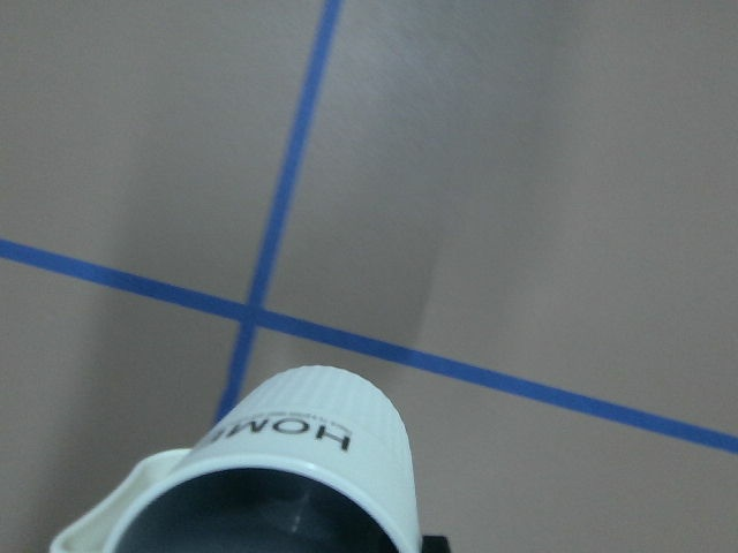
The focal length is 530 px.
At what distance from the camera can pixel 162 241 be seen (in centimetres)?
30.4

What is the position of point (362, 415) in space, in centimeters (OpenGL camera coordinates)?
(-0.2, -3.5, -13.4)

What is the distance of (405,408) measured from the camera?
308 mm

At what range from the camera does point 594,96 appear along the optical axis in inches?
12.67

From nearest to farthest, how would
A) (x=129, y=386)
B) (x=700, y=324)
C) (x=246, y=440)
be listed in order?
(x=246, y=440) < (x=129, y=386) < (x=700, y=324)

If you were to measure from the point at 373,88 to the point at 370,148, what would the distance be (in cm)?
3.6

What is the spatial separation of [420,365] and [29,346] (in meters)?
0.22

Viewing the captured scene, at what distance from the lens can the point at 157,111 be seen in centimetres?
30.7

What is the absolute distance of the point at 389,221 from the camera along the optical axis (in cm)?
31.2

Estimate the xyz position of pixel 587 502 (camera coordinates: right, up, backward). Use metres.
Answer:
(0.127, -0.134, -0.311)

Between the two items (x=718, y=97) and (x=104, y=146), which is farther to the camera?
(x=718, y=97)

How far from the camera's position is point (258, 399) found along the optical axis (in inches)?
5.35

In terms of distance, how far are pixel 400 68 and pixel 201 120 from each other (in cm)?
12.0

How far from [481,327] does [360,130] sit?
0.445ft

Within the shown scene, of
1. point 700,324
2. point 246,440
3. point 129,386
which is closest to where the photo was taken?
point 246,440

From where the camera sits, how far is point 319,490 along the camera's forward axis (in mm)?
145

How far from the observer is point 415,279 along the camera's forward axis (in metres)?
0.31

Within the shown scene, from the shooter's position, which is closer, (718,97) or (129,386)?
(129,386)

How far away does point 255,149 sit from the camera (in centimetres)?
30.9

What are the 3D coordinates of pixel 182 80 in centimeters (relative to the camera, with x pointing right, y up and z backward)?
(-10.8, 11.3, -30.8)

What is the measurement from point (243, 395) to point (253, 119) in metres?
0.16

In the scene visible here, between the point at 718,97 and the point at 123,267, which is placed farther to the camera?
the point at 718,97

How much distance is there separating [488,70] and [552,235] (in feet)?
0.35
